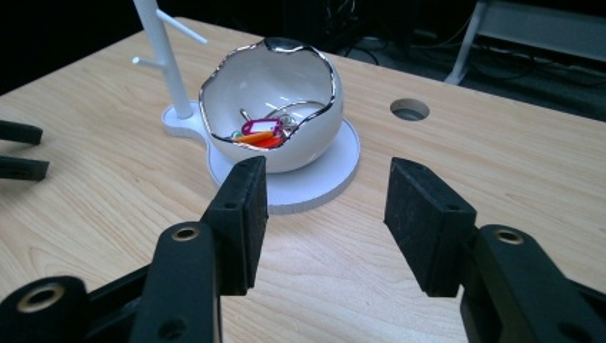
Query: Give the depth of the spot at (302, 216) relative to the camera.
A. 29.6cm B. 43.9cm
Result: A.
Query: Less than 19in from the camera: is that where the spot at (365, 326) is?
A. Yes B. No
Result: A.
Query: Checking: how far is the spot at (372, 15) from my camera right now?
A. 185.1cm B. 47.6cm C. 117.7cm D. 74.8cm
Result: A.
